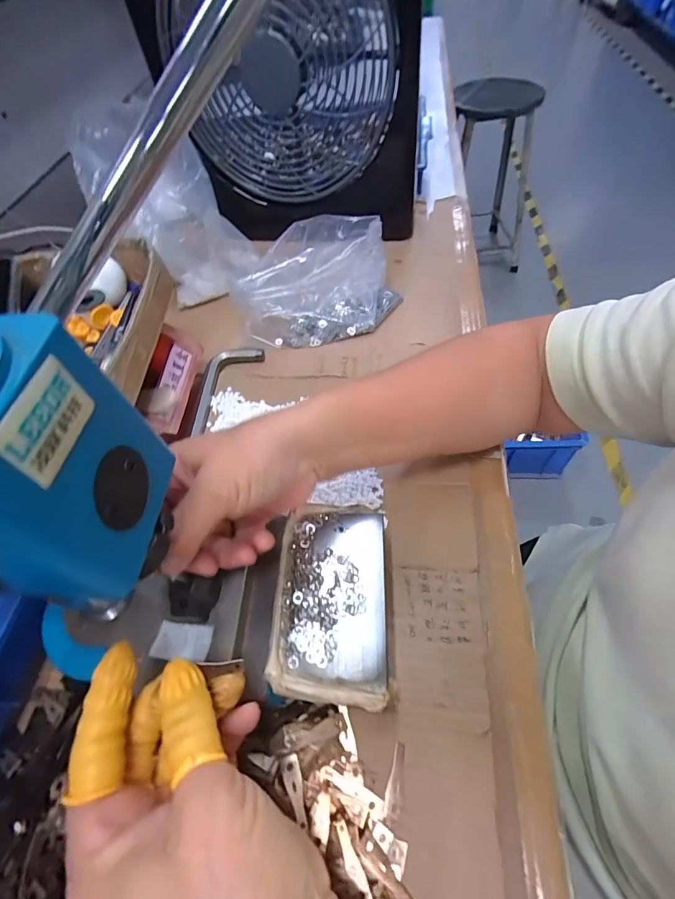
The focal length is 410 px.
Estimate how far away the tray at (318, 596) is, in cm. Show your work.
Edge pixels: (340, 509), (325, 704)
Actual size ≈ 12.6 cm
Size in the image = √((340 − 325)² + (704 − 509)²) = 196 px
Depth = focal length × actual size ÷ size in the image = 410 × 12.6 ÷ 196 = 26.4 cm
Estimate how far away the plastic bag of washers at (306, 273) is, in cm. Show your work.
Edge pixels: (232, 296), (400, 296)
Actual size ≈ 18.6 cm
Size in the image = 400 − 232 = 168 px
Depth = focal length × actual size ÷ size in the image = 410 × 18.6 ÷ 168 = 45.4 cm
